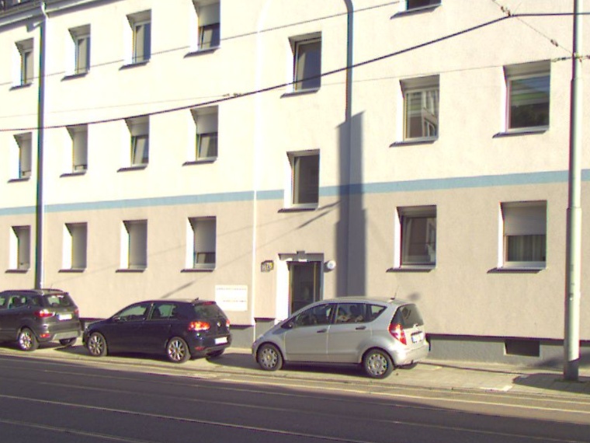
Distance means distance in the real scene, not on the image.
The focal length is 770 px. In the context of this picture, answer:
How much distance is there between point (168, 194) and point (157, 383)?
36.2ft

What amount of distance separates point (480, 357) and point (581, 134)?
5481mm

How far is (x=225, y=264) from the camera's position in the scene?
71.6 ft

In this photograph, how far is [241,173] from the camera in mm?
21828

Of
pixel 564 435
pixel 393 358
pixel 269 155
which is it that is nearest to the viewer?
pixel 564 435

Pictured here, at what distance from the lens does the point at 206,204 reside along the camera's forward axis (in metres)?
22.3

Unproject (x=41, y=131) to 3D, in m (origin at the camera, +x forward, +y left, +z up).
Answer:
(25.76, 8.58, 2.92)

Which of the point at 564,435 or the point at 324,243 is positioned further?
the point at 324,243

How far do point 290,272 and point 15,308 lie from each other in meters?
7.73

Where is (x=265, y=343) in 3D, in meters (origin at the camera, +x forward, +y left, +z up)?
(17.09, 0.68, -2.62)

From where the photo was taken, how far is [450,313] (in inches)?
737

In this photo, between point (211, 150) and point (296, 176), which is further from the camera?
point (211, 150)

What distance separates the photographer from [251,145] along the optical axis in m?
21.7

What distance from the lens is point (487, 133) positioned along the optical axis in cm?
1870

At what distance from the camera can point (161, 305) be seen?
18.6 meters

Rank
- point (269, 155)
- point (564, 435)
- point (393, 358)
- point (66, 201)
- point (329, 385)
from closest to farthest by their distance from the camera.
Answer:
point (564, 435), point (329, 385), point (393, 358), point (269, 155), point (66, 201)

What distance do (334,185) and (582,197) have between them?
6002 millimetres

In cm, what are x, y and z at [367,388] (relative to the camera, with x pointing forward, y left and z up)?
(1313, -122, -275)

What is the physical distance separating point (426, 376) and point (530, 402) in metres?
3.89

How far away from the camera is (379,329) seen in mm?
15747

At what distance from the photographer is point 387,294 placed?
651 inches

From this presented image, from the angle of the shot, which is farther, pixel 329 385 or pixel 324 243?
pixel 324 243

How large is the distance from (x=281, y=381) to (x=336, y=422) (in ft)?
16.3
